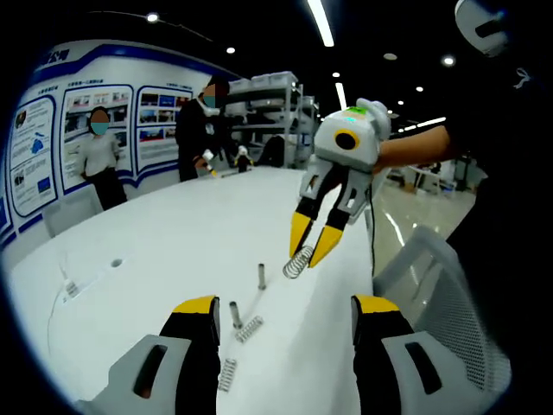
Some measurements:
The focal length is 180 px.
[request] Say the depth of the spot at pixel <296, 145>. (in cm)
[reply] I'd say 283 centimetres.
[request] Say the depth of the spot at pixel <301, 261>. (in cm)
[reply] I'd say 18 centimetres.
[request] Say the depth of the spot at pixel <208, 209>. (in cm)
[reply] I'd say 71 centimetres.
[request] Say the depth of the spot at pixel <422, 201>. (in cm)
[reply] I'd say 315 centimetres.
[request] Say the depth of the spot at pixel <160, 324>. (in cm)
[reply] I'd say 22 centimetres.
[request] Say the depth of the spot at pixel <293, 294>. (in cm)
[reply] I'd say 33 centimetres.
